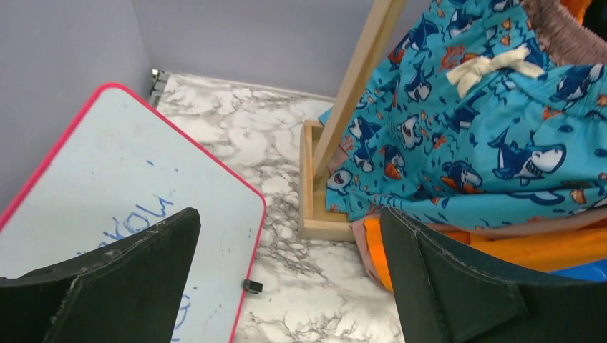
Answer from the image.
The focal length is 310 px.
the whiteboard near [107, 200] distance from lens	0.337 meters
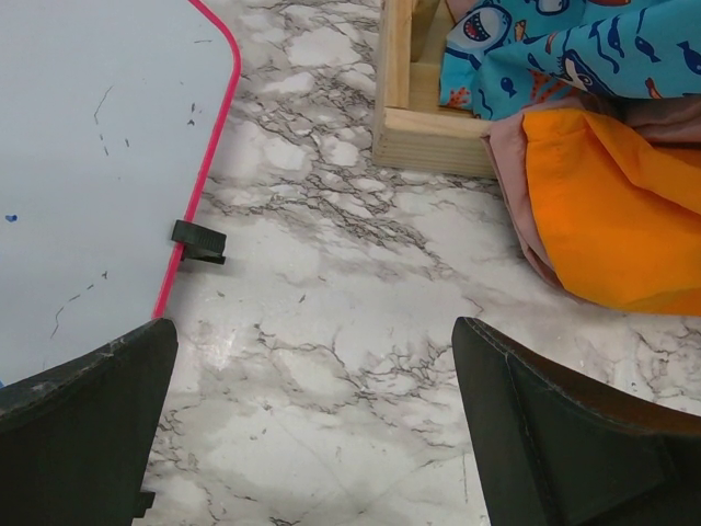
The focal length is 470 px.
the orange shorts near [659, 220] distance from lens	0.281 meters
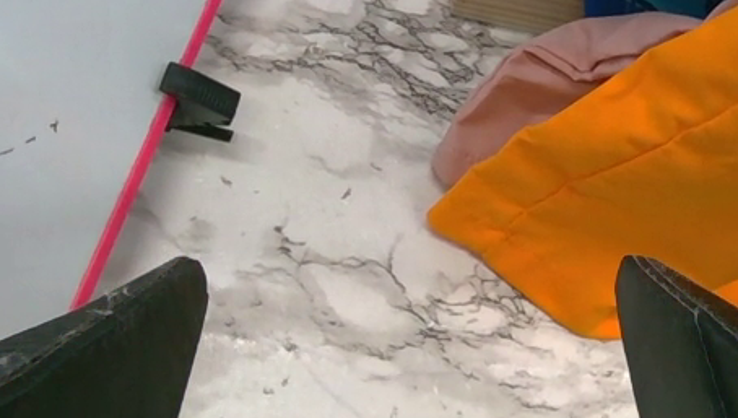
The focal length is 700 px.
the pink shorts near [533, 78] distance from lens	0.291 meters
